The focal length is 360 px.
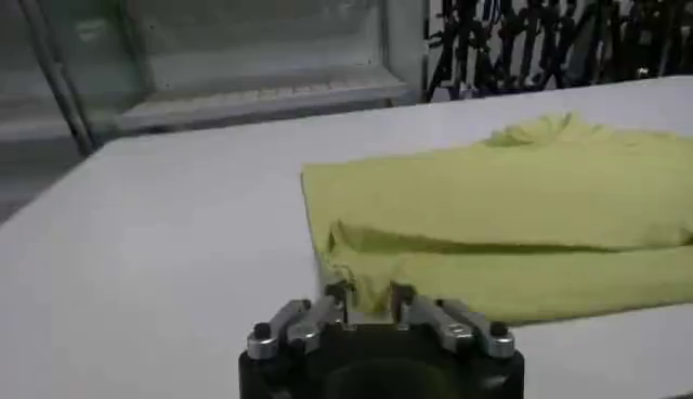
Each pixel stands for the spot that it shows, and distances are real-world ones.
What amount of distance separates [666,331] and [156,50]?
1.542 meters

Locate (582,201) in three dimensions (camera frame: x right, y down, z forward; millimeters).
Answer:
(238, -3, 360)

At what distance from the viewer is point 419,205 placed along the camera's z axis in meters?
0.377

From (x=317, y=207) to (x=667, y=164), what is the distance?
41.1 centimetres

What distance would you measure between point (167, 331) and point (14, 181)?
171.8cm

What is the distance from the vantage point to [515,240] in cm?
31.1

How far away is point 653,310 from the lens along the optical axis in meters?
0.244

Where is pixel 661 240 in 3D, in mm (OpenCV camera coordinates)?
(263, 30, 297)

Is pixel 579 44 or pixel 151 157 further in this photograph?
pixel 579 44

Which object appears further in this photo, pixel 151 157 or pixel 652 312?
pixel 151 157

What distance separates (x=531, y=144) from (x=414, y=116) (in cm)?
22.4

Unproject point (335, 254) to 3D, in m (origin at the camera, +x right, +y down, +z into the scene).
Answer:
(-0.011, 0.045, 0.320)

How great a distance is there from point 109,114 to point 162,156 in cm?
66.7

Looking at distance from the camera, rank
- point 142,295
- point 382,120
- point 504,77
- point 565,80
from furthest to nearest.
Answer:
point 565,80, point 504,77, point 382,120, point 142,295

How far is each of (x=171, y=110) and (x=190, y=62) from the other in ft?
1.180

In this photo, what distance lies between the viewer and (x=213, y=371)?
23.0 centimetres

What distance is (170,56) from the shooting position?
4.317 feet

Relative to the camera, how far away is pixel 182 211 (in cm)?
41.4

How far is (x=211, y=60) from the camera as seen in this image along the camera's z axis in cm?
134.1

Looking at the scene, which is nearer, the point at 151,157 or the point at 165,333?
the point at 165,333

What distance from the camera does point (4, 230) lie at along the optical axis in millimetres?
408

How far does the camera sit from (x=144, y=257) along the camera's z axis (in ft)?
1.125

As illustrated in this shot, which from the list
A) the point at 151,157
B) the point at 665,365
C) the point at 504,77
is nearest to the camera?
the point at 665,365
